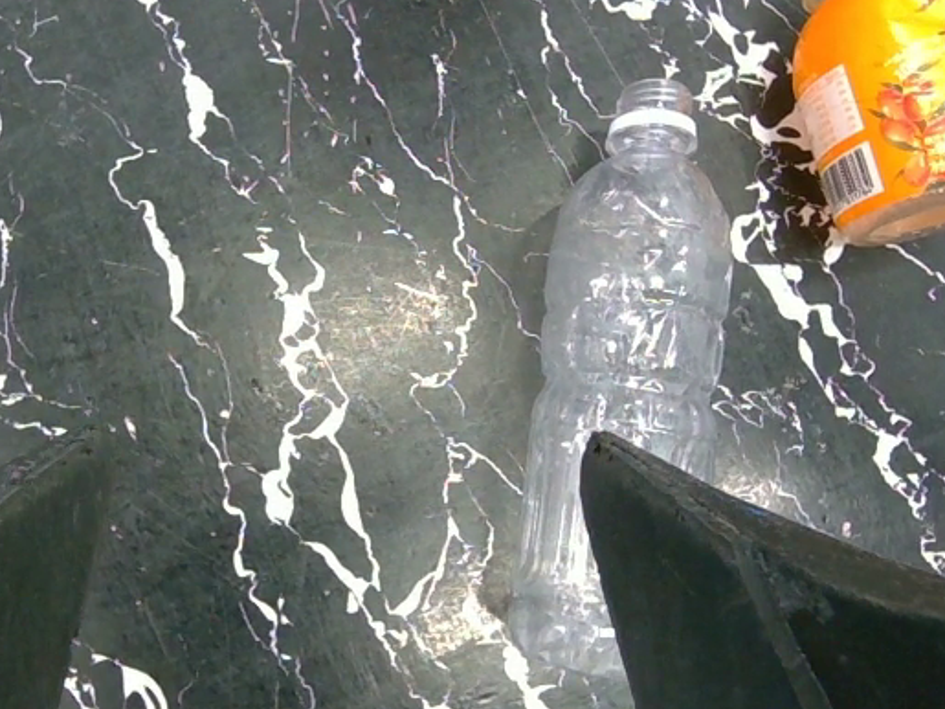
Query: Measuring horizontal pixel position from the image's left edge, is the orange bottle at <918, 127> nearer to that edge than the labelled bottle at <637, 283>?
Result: no
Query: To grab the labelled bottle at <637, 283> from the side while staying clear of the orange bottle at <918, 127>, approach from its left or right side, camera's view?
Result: left
